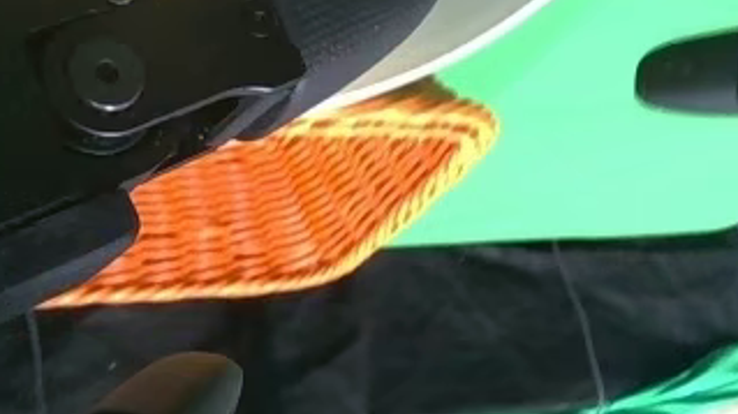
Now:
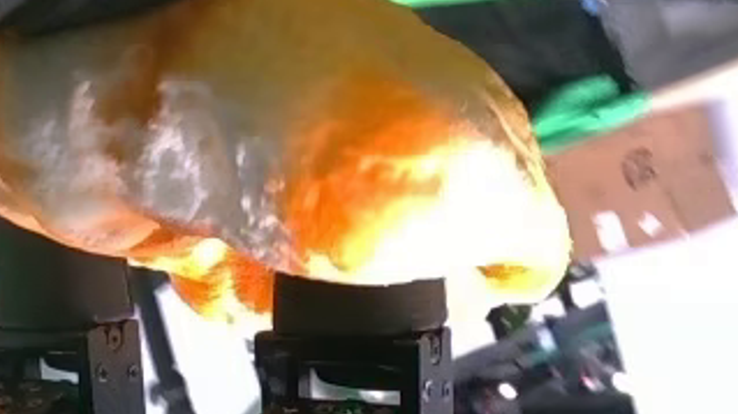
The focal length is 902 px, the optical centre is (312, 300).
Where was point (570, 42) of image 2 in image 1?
[735, 304]
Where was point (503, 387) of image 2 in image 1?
out of view
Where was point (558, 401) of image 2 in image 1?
out of view
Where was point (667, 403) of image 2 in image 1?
out of view
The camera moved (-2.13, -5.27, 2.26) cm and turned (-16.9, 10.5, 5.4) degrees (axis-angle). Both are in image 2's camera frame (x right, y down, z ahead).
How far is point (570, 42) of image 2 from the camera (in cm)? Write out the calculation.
Same point in image 1: (735, 304)
Lens distortion: small
Without the rotation = (735, 304) rotated by (16.9, -10.5, -5.4) degrees = (548, 7)
Parallax in y = 7 - 42 = -35 px
Pixels from centre = 7 - 300 = -293 px
Depth = (focal length × move down - pixels from centre × move ahead) / parallax = (902 × (-5.27) - (-293) × 2.26) / (-35) = (-4753.54 - (-662.18)) / (-35) = -4091.36 / (-35) = 116.9 cm
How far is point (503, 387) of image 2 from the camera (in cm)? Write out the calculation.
Same point in image 1: out of view, so can't triangulate
Depth by eye ≈ 517.5 cm
